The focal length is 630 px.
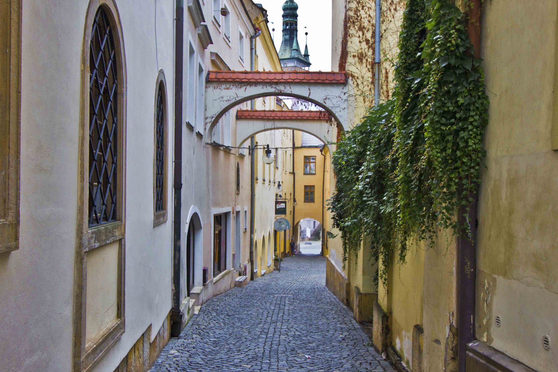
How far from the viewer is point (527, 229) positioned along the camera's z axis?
13.4 feet

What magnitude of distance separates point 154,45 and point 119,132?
7.99 ft

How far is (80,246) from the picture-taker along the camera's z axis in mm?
4604

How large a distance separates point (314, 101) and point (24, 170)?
1226 cm

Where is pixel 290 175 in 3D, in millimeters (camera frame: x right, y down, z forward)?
(858, -799, 46958)

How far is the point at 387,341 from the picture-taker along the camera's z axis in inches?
354

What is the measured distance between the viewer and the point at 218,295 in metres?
17.4

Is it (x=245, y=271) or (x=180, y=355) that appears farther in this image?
(x=245, y=271)

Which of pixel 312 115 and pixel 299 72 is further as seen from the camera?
pixel 312 115

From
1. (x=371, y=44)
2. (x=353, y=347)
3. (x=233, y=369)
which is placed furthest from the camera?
(x=371, y=44)

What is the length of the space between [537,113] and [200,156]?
11.2 meters

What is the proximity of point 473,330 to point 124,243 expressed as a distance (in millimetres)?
3378

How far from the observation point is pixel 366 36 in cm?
1373

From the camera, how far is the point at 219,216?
1895 centimetres

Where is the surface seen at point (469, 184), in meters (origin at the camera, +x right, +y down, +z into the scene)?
(1.45, -0.01, 4.85)

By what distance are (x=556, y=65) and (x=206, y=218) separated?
41.9 feet

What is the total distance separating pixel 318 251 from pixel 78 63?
178ft

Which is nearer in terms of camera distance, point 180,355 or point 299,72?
point 180,355

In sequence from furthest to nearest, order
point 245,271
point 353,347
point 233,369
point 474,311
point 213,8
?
point 245,271 > point 213,8 > point 353,347 > point 233,369 > point 474,311

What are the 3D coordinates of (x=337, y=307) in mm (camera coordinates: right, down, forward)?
(1330, 2774, 14410)

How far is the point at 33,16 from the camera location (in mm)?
3530

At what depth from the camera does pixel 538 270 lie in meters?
3.91

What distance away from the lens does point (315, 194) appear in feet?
159
